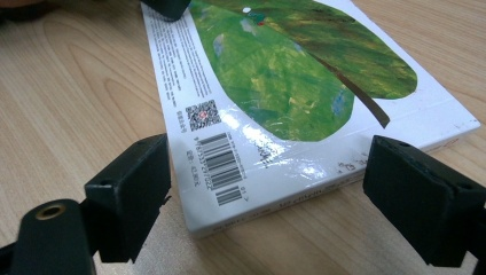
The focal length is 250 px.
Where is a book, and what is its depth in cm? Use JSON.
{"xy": [289, 81], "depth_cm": 11.1}
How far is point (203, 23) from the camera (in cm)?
15.6
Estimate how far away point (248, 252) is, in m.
0.10
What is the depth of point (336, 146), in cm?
9.5
